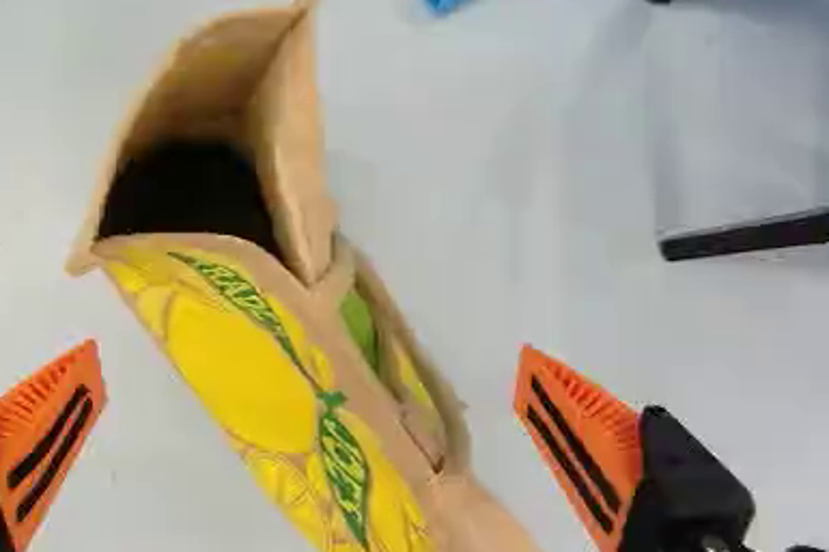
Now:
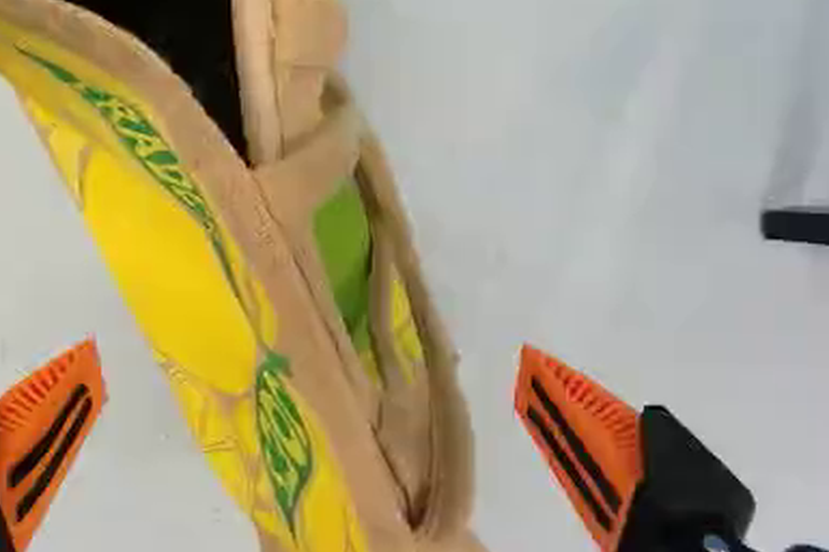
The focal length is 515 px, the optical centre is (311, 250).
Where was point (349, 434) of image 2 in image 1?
[386, 426]
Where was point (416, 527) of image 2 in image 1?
[439, 473]
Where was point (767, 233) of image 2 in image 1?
[668, 257]
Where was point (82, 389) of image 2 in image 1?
on the gripper
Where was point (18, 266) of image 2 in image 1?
[116, 400]
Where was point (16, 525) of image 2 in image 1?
on the gripper
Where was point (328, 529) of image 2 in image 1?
[390, 517]
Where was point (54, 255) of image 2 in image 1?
[142, 386]
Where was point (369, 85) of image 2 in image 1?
[347, 216]
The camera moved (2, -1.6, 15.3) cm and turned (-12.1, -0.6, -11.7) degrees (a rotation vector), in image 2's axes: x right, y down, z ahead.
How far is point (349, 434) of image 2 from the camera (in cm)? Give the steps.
In image 1: (386, 426)
Lens distortion: small
Without the rotation = (386, 426) rotated by (12.1, 0.6, 11.7) degrees = (363, 323)
Disparity in y = 323 − 434 = -111 px
Pixels from centre = 323 − 250 = 73 px
Depth = (focal length × move down − pixels from centre × move ahead) ÷ disparity = (515 × (-1.6) − 73 × 15.3) ÷ (-111) = (-824 − 1116.9) ÷ (-111) = -1940.9 ÷ (-111) = 17.5 cm
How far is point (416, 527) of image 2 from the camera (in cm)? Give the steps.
In image 1: (439, 473)
Lens distortion: small
Without the rotation = (439, 473) rotated by (12.1, 0.6, 11.7) degrees = (402, 374)
Disparity in y = 374 − 527 = -153 px
Pixels from centre = 374 − 250 = 124 px
Depth = (focal length × move down − pixels from centre × move ahead) ÷ disparity = (515 × (-1.6) − 124 × 15.3) ÷ (-153) = (-824 − 1897.2) ÷ (-153) = -2721.2 ÷ (-153) = 17.8 cm
